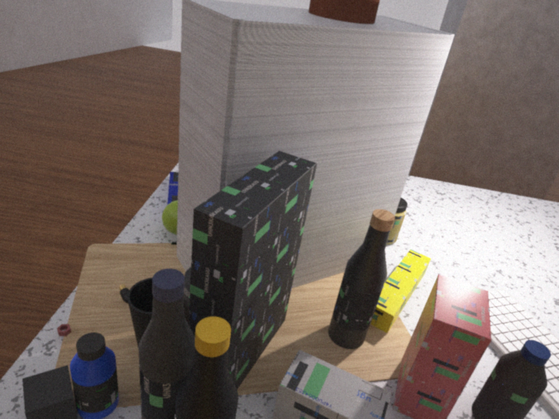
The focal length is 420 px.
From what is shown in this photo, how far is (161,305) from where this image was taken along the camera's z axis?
15.96 inches

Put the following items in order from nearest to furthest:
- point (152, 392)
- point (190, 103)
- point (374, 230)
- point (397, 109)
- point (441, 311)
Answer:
point (152, 392)
point (441, 311)
point (374, 230)
point (190, 103)
point (397, 109)

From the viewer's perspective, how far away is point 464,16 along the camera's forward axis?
2056mm

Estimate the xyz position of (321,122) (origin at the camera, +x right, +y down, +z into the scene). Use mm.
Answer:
(60, -124, 604)

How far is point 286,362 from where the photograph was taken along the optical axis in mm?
625

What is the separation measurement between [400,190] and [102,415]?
59.1 centimetres

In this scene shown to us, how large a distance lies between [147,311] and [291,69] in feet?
1.287

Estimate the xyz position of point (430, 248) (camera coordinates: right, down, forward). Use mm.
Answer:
(340, 87, 953)

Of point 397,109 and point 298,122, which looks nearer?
point 298,122

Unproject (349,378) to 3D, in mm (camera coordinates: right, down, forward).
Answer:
(88, 212, 532)

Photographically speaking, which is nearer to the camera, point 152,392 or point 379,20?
point 152,392

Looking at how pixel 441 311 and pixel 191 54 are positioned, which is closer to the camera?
pixel 441 311

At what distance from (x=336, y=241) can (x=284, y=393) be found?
12.46 inches

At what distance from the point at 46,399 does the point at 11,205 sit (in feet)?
5.698

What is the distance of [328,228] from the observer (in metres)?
0.735

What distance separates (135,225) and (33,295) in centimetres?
87.3

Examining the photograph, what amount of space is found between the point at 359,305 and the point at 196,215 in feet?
1.021

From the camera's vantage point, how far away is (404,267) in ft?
2.629

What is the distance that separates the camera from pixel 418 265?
81.4cm

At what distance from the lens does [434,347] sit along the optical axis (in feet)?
1.676

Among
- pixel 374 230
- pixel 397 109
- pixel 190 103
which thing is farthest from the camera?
pixel 397 109

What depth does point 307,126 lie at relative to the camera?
1.945 feet

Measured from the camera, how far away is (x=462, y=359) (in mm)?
504
